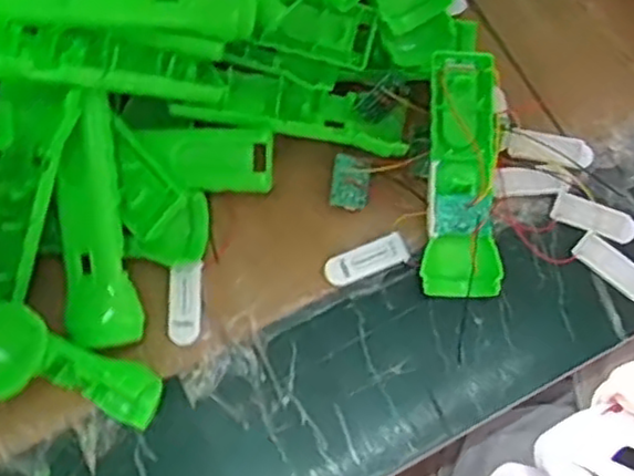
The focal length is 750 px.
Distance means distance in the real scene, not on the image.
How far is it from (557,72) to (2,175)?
38.5cm

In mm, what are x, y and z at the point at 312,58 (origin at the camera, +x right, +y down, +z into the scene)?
(-3, -121, 505)

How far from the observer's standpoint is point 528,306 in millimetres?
496

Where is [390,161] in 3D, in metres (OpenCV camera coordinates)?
(0.050, -0.053, 0.514)

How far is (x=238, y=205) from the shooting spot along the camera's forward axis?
516mm

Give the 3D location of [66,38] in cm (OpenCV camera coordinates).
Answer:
(-15.1, -12.1, 46.4)

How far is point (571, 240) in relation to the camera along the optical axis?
1.677 ft

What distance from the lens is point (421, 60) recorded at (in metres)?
0.52

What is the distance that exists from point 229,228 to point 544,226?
219mm

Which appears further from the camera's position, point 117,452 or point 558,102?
point 558,102

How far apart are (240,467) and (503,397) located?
173 mm

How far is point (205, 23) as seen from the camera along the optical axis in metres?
0.45

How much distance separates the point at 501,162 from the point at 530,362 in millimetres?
142

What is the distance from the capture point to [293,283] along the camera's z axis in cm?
51.2

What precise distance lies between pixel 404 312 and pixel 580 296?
4.72 inches

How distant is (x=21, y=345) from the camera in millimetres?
438

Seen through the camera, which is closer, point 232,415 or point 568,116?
point 232,415

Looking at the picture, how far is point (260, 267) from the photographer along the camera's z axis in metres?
0.51

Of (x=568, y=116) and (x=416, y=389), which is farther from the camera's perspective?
(x=568, y=116)

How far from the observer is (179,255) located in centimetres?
50.7

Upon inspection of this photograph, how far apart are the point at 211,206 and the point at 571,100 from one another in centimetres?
26.8
